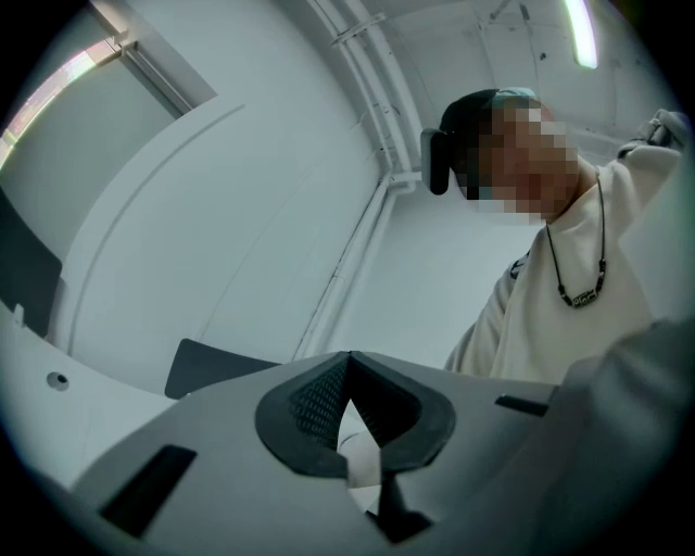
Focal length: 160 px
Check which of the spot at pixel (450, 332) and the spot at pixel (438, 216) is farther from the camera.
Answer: The spot at pixel (438, 216).
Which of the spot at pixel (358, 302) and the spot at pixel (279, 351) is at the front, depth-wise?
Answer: The spot at pixel (279, 351).
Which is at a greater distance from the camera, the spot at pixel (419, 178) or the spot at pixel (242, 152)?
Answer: The spot at pixel (419, 178).
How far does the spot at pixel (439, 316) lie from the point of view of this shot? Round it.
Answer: 36 inches.
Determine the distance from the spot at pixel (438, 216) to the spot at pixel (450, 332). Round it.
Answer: 40 inches.
